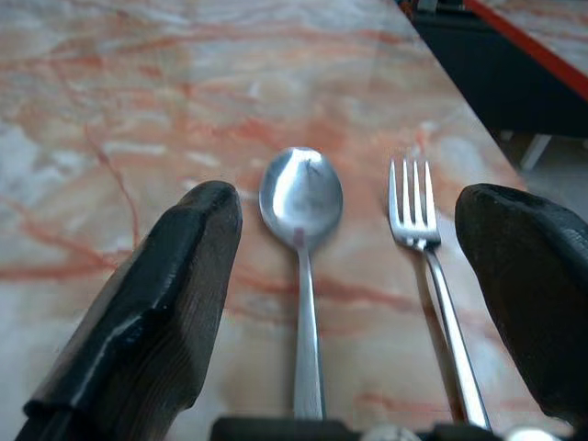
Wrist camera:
Operator: farther from camera: the surface at <155, 146> or the surface at <235, 327>? Return JSON.
Robot: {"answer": "surface at <155, 146>"}
Operator: what depth is the surface at <267, 404> at
(Unit: cm) Return JSON.
Robot: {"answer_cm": 11.0}
Operator: Please report the distance between the lens and the surface at <500, 326>. (Unit: cm) Return JSON.
Robot: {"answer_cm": 8.3}
Operator: How far would I have to move to get from the surface at <384, 67> to the surface at <155, 146> in a straight line? (Unit: cm) Return JSON.
Robot: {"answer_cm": 25.0}
Operator: What's the camera's distance to the surface at <316, 351>? (Unit: cm) Return JSON.
Robot: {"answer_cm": 12.4}
Operator: Depth reading at the surface at <384, 67>? (Unit: cm) Return JSON.
Robot: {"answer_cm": 36.9}
